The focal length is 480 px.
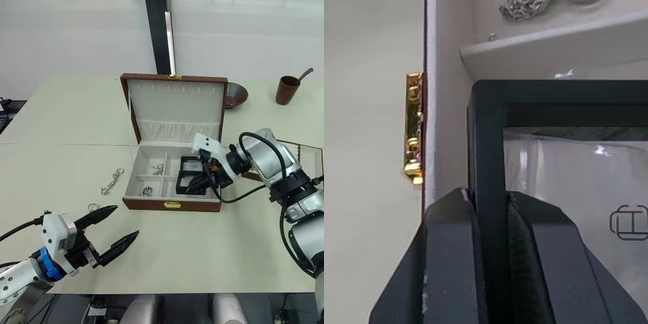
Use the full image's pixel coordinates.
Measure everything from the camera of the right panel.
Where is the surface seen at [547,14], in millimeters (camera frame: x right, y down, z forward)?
(24, -59, 192)

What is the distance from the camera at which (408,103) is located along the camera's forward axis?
0.144m

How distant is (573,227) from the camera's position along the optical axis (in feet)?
0.264

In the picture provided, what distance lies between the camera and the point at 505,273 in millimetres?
90

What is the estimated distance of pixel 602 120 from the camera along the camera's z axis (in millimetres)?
111

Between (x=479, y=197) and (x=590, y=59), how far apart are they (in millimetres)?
94

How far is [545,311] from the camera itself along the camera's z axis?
0.212 ft

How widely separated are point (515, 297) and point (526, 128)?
0.044m

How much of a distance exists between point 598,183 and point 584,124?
14mm

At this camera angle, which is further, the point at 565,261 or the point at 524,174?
the point at 524,174

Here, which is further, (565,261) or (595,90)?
(595,90)

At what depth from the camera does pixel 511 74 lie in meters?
0.175

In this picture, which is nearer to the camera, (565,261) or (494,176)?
(565,261)

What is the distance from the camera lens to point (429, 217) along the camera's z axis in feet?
0.276

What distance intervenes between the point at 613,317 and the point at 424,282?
2.6cm

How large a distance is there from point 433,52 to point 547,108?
0.147ft

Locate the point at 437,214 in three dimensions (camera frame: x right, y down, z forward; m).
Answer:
(-0.009, 0.010, 0.084)

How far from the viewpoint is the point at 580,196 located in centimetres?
11.0

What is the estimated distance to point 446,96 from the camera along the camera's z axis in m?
0.139

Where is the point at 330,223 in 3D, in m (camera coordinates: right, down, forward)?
(-0.064, 0.025, 0.190)

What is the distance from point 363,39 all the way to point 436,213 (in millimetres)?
159
